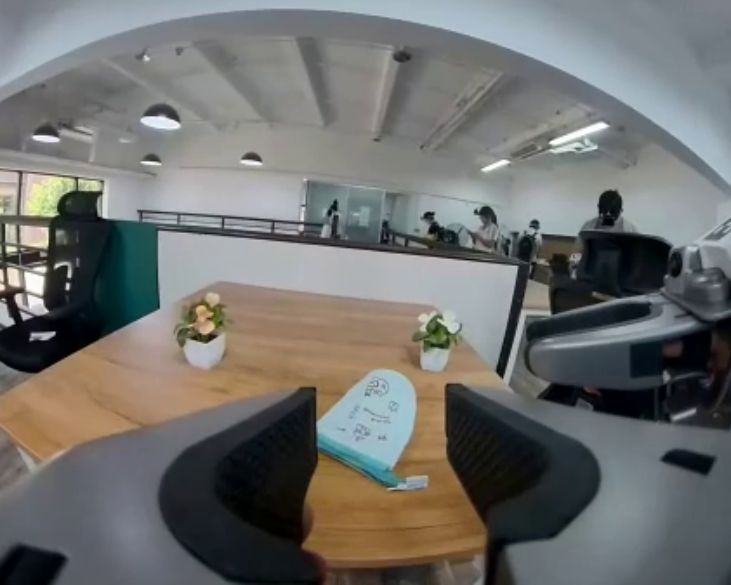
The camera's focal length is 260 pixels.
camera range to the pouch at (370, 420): 16 inches
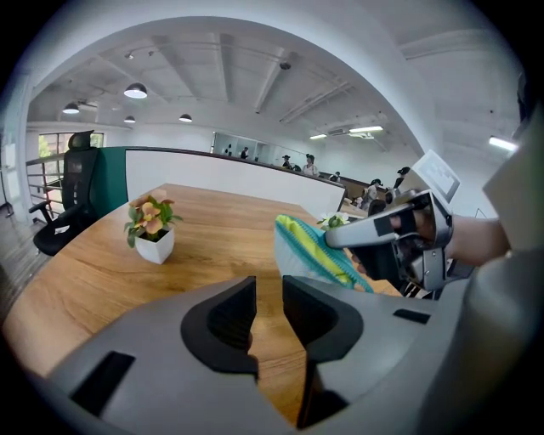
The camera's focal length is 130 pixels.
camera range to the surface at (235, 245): 14 inches
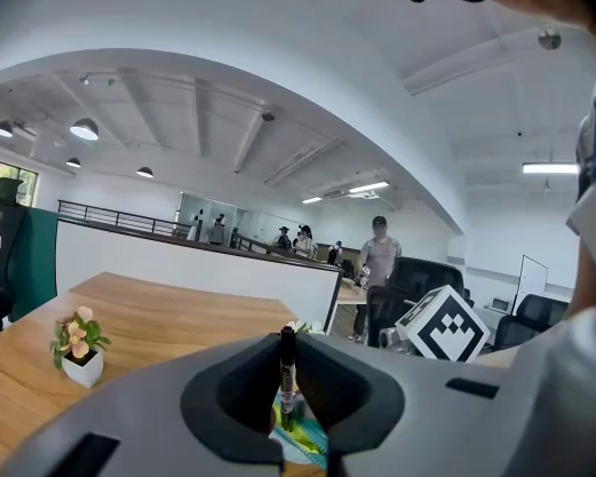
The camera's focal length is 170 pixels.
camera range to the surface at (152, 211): 172 inches
